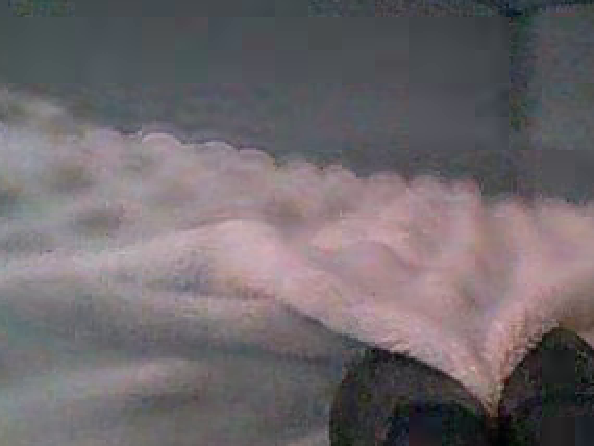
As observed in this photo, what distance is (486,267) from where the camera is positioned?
12.3 centimetres

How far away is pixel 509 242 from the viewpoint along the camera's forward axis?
0.138 meters

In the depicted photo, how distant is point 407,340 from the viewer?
0.094 meters

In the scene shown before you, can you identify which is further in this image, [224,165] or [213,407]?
[224,165]

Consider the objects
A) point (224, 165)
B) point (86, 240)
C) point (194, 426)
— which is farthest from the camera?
point (224, 165)

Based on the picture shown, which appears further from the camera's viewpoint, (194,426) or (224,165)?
(224,165)

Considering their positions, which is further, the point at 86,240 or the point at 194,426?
the point at 86,240

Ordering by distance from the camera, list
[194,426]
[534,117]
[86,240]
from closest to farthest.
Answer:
[194,426] → [86,240] → [534,117]

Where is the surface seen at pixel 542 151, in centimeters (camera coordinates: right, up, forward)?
(12.8, 3.8, 43.2)

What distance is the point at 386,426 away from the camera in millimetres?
72

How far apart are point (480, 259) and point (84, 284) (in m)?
0.057

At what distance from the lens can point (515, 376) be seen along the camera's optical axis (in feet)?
0.280

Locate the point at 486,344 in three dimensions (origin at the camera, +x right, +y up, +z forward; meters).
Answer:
(0.022, -0.014, 0.093)

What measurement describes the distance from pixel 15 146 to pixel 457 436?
116 millimetres

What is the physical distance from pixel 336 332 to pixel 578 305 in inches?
1.40

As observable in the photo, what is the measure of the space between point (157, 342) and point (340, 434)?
0.031m

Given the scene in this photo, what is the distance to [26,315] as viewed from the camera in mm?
108

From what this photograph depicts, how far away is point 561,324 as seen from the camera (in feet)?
0.346

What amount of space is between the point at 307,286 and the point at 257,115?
0.359m

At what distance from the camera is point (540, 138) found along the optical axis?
443 mm

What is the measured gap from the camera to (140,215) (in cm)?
14.7

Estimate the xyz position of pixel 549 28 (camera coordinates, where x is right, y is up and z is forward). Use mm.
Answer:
(172, 132, 570)

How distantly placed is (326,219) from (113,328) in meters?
0.049
